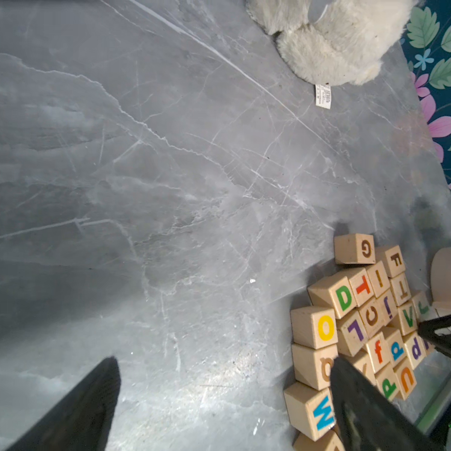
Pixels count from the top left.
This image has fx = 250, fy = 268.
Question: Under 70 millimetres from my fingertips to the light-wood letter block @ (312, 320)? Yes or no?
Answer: No

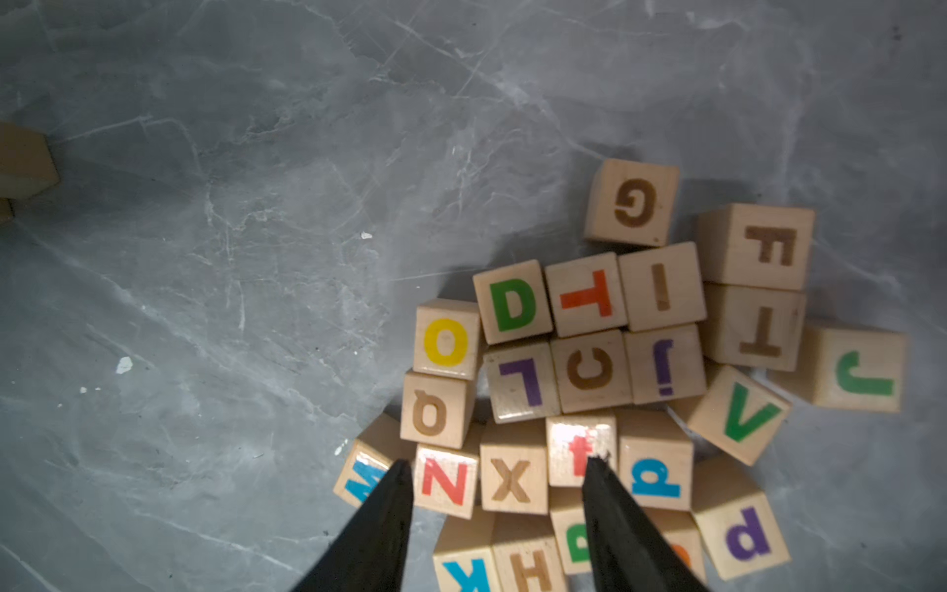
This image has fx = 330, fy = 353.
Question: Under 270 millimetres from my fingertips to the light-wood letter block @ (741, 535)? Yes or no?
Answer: Yes

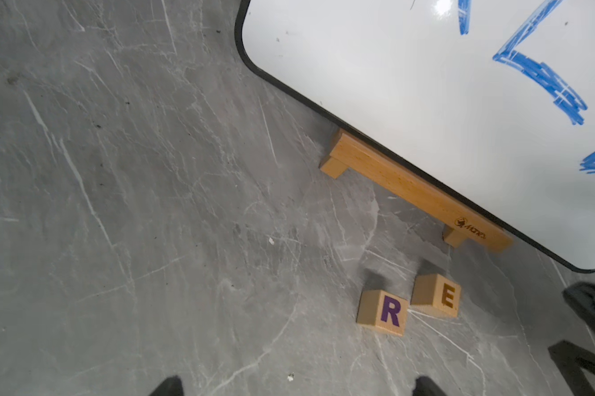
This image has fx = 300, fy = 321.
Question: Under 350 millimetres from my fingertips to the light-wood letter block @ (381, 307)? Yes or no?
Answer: Yes

